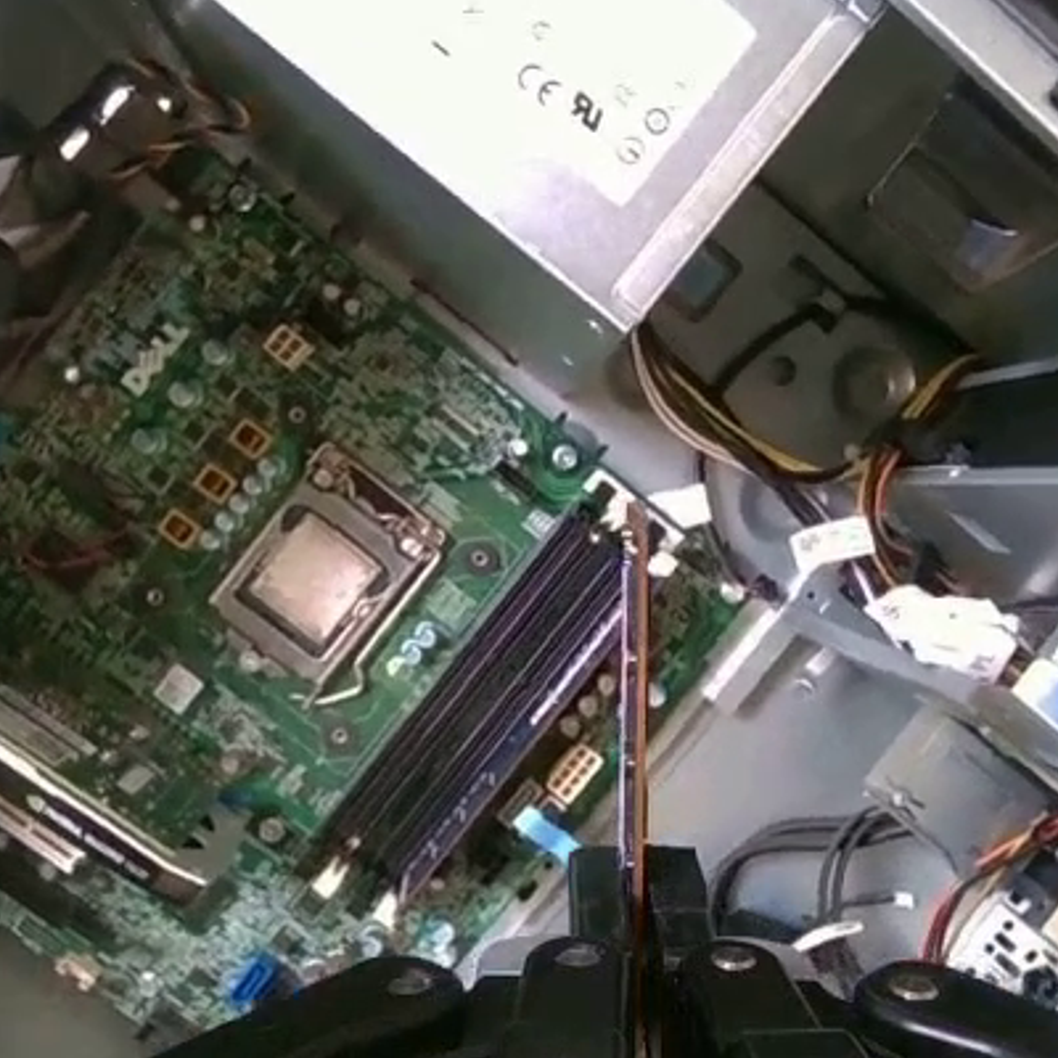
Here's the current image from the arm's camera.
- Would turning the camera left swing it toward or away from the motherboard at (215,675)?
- toward
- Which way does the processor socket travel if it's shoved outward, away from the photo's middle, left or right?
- left
